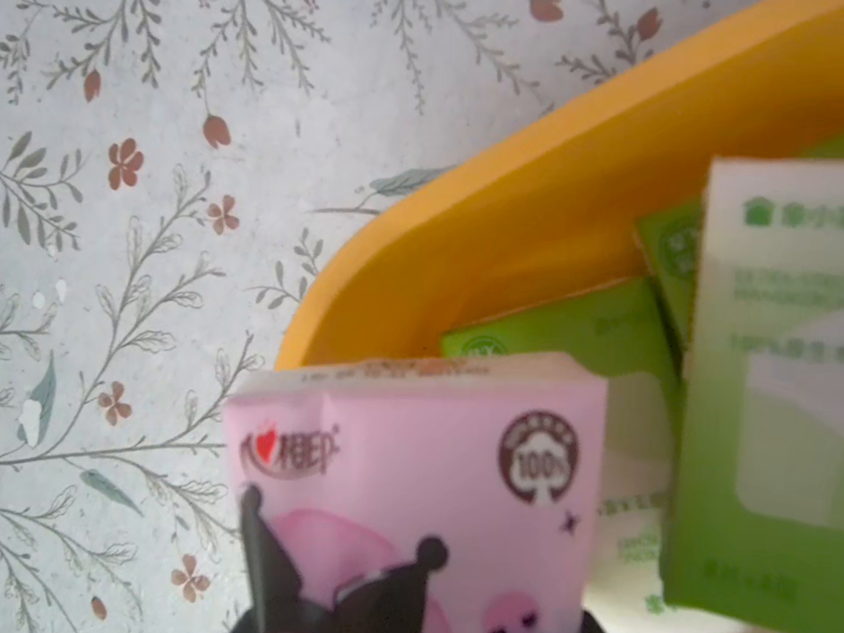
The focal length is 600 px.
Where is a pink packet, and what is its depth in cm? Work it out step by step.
Position in the image: (408, 611)
Edges: (254, 603), (581, 603)
Apparent span = 581 - 254 = 327 px
Actual span: about 4.1 cm
Depth = focal length * actual span / apparent span = 600 * 4.1 / 327 = 7.5 cm
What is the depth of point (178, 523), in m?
0.21
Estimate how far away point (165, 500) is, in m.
0.21
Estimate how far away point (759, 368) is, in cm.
9.9
